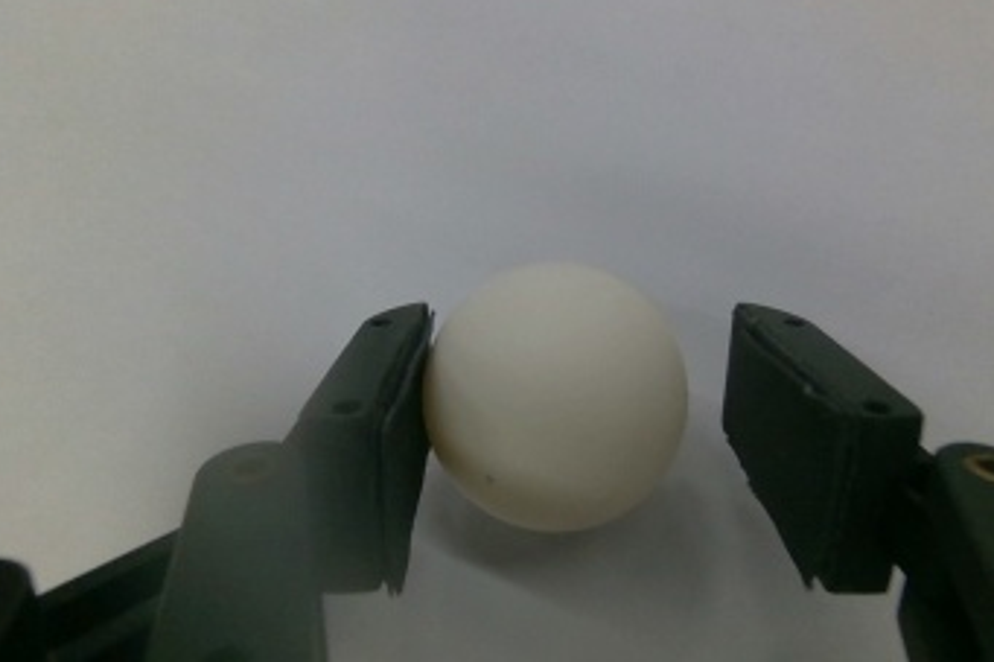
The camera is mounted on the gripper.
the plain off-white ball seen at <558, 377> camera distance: 7.6cm
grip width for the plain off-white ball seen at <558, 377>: 3.2cm
